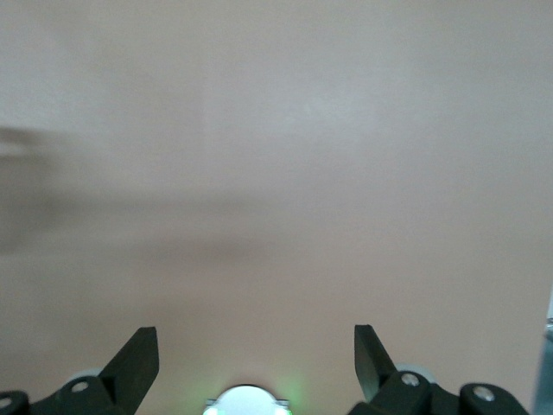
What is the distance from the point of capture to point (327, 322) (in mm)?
742

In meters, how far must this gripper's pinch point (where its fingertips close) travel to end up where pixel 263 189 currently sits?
0.529

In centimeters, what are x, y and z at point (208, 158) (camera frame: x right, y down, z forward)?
(-14.0, -10.0, 66.8)

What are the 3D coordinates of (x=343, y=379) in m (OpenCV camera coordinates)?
(0.150, 0.398, 0.772)

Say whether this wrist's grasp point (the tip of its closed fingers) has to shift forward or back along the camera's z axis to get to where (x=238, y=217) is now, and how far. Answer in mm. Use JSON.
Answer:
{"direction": "forward", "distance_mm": 529}

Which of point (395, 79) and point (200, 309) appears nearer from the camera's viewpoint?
point (395, 79)

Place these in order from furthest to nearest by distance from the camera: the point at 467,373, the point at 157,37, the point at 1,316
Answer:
the point at 467,373 → the point at 1,316 → the point at 157,37

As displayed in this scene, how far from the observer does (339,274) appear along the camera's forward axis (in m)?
0.722

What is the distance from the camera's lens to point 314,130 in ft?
2.171

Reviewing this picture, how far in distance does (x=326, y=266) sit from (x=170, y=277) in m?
0.333

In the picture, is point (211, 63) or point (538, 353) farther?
point (538, 353)

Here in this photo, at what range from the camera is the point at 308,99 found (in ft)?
2.132

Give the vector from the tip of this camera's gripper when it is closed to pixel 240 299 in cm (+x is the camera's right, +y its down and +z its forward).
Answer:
(-7.2, 13.7, 56.3)

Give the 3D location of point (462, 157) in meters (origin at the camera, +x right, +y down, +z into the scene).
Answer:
(0.374, -0.104, 0.675)

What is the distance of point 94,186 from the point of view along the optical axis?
0.672 meters

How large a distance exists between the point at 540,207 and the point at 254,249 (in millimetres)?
609

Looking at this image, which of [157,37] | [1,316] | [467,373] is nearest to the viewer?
[157,37]

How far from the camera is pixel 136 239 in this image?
69.5 centimetres

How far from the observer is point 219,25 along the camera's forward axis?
24.45 inches

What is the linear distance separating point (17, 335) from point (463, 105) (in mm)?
1059

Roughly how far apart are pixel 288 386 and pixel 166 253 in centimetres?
41.7

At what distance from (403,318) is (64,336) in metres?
0.754

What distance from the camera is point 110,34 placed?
24.37 inches

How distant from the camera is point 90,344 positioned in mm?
739

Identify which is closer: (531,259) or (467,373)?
(531,259)

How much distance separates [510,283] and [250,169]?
62.0 cm

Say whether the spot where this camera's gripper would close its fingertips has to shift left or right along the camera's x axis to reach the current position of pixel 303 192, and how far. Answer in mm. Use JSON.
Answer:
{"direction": "right", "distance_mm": 62}
